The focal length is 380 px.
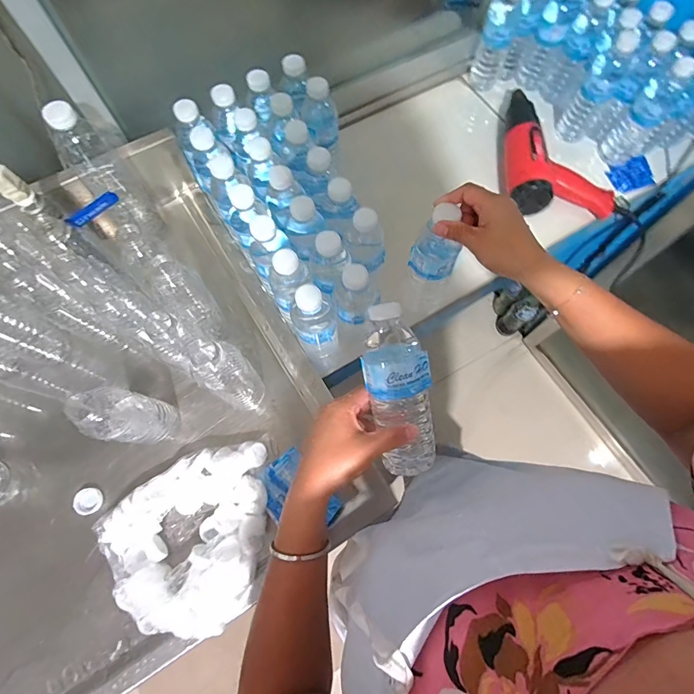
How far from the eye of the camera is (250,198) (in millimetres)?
504

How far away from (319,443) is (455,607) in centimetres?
17.9

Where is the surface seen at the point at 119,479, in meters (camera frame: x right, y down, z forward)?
(-0.301, 0.178, 0.510)

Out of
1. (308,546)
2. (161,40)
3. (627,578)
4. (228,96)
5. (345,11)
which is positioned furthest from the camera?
(345,11)

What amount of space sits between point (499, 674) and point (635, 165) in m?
0.90

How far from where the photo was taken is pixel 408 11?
0.89m

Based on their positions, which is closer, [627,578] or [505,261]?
[627,578]

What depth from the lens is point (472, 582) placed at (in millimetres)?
205

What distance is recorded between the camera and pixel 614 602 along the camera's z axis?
19.0cm

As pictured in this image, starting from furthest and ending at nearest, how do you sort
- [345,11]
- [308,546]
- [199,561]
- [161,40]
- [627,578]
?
[345,11] > [161,40] > [199,561] > [308,546] > [627,578]

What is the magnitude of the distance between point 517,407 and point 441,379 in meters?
0.32

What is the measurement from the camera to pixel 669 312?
147.7cm

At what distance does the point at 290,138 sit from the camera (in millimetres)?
541

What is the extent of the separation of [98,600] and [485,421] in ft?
4.17

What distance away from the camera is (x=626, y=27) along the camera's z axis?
63.8cm

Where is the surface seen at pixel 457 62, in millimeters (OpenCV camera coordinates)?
(231, -587, 802)

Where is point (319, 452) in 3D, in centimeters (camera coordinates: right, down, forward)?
(-2.6, 10.1, 35.9)

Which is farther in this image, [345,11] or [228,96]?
[345,11]

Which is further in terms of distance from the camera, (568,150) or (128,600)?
(568,150)

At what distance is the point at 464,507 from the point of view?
12.07 inches

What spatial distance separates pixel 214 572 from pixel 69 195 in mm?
573

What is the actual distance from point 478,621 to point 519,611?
23 millimetres

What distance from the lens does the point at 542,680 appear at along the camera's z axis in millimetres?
168
